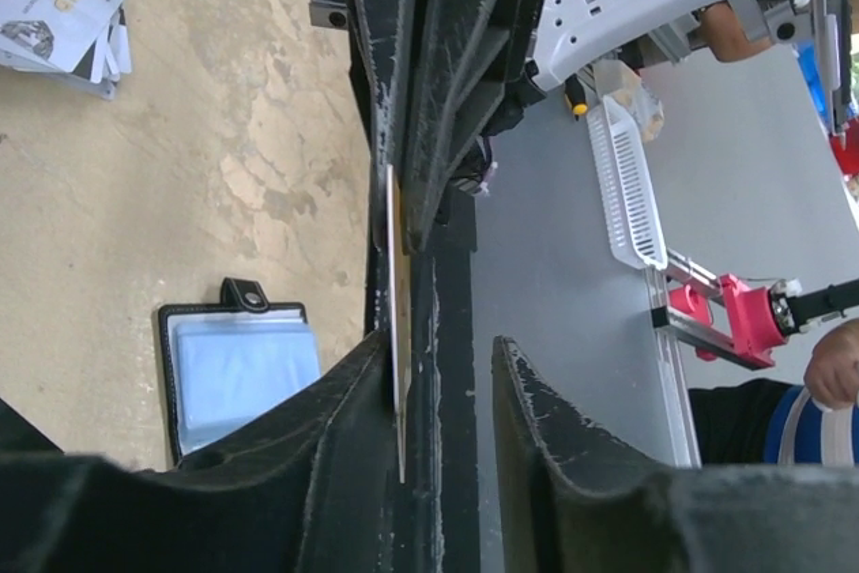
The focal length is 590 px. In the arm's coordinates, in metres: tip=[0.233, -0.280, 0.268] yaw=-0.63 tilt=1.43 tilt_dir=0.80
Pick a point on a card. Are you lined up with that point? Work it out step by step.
Card: at (46, 0)
Where the gripper would land if lowered vertically: (110, 472)
Error right in the image: about -0.114 m
Error up in the image: about 0.233 m
Image right, in the arm's axes = (cos(yaw), sin(yaw)) = (cos(-0.63), sin(-0.63)) = (0.808, -0.589)
Image up, in the arm's axes = (-sin(yaw), cos(yaw)) = (0.589, 0.808)
Move = error right * image right + error up * image up = -0.114 * (0.808, -0.589) + 0.233 * (0.589, 0.808) = (0.045, 0.255) m
New position = tip + move = (0.233, -0.280) + (0.045, 0.255) = (0.278, -0.025) m
Distance to move = sqrt(0.045^2 + 0.255^2) = 0.259 m
Lined up (within 0.02 m)? 0.259 >= 0.02, so no
